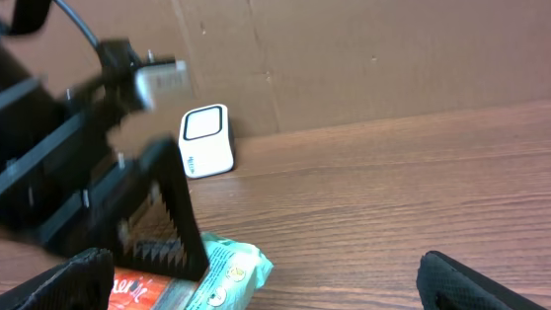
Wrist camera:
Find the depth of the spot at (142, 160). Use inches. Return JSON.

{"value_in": 5.4}

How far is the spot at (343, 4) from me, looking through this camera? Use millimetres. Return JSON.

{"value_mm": 519}

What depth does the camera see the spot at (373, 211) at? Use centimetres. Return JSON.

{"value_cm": 37.8}

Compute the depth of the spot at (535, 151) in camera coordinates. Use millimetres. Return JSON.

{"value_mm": 410}

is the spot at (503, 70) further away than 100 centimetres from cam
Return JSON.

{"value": false}

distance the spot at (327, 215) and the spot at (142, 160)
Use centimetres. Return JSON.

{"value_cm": 29.0}

